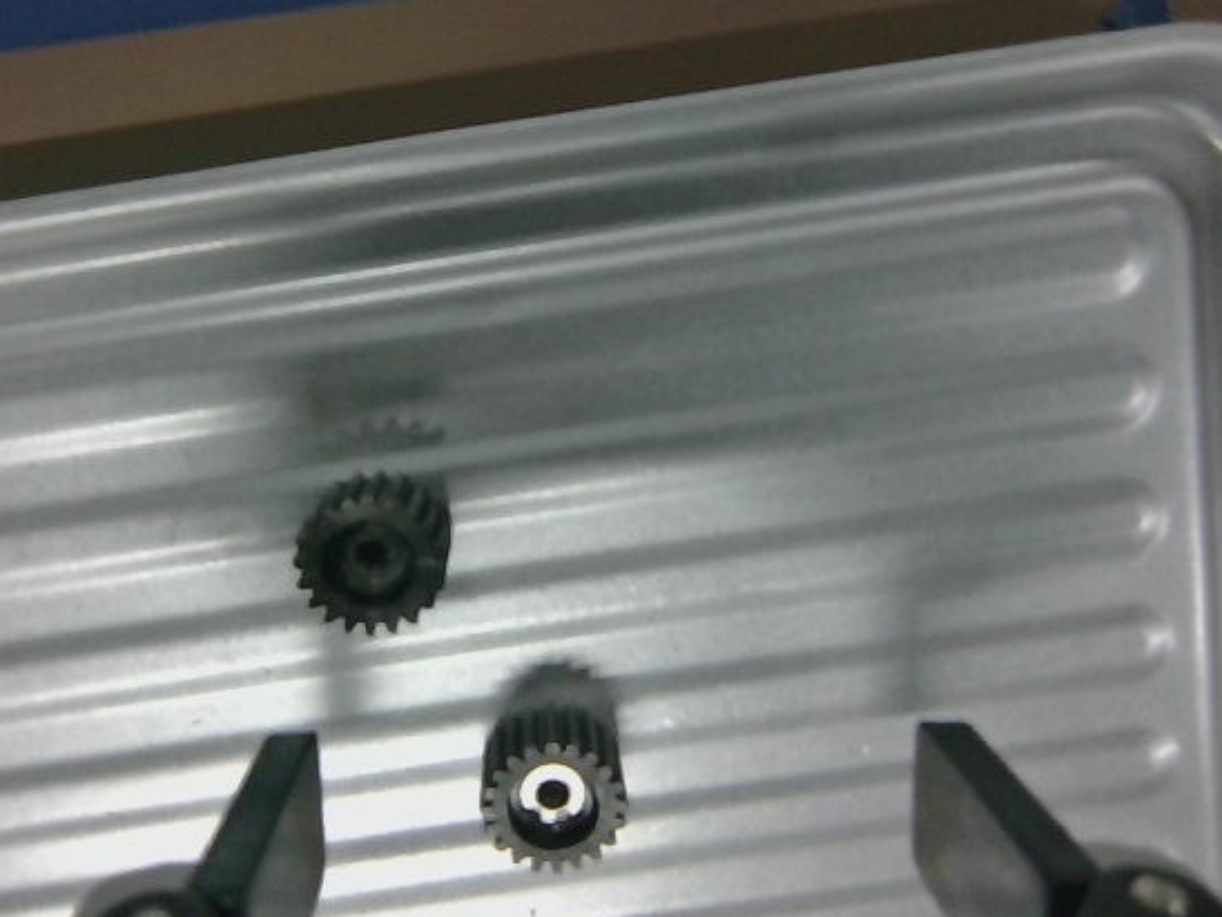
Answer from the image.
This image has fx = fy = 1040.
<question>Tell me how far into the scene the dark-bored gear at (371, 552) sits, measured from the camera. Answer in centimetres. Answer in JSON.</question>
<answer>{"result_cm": 14.4}</answer>
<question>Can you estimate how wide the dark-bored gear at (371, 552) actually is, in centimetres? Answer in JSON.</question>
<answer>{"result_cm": 2.1}</answer>
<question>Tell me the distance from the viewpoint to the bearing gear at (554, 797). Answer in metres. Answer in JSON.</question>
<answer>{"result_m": 0.151}</answer>
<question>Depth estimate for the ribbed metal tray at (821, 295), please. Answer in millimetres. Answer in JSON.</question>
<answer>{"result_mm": 149}</answer>
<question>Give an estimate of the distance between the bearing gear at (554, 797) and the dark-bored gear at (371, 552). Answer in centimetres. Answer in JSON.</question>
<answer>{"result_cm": 4.5}</answer>
